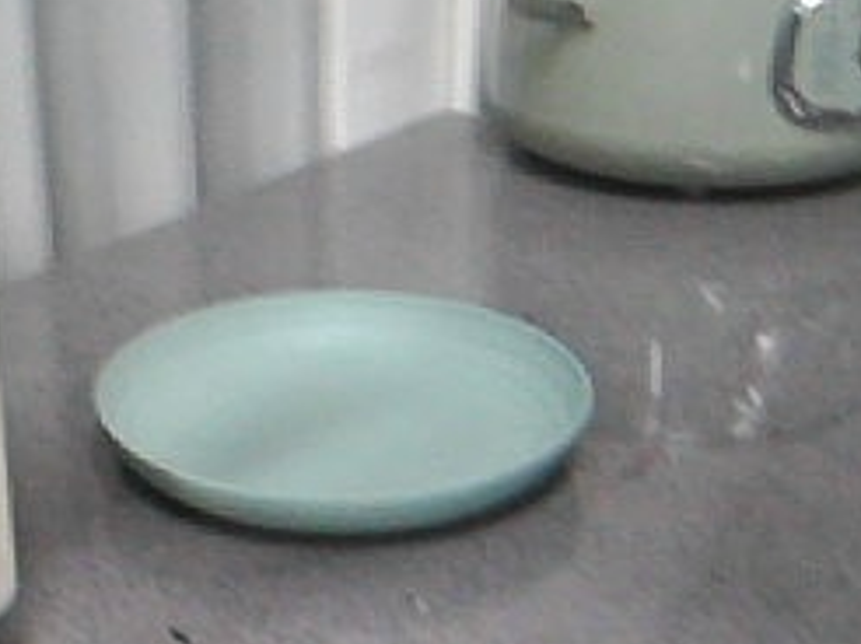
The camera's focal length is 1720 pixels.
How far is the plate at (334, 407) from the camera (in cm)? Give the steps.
Actual size ~ 19.4 cm
Opposite edges: (99, 413), (589, 413)
Size in pixels = 589 - 99 = 490 px
Distance = focal length * actual size / size in pixels = 1720 * 19.4 / 490 = 68.1 cm
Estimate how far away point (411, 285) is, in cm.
84.4
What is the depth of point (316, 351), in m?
0.756
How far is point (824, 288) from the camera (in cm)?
81.1
